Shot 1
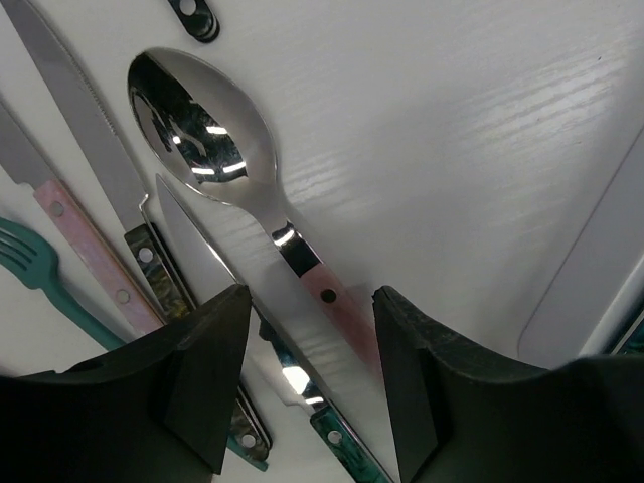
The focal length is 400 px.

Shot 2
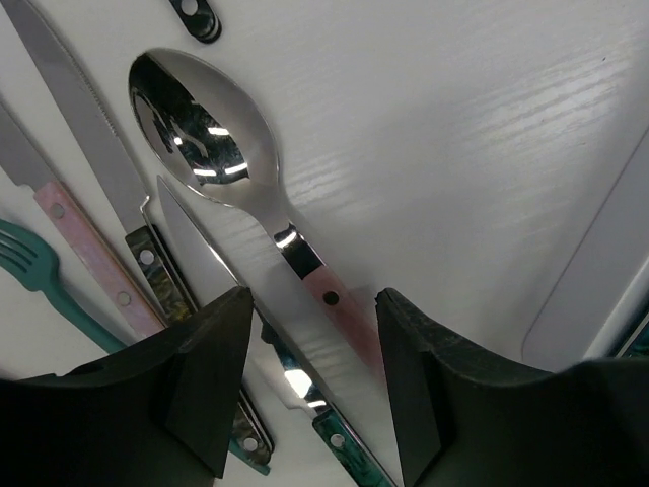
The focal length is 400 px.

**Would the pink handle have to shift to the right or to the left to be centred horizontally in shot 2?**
right

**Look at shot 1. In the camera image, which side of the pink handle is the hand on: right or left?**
right

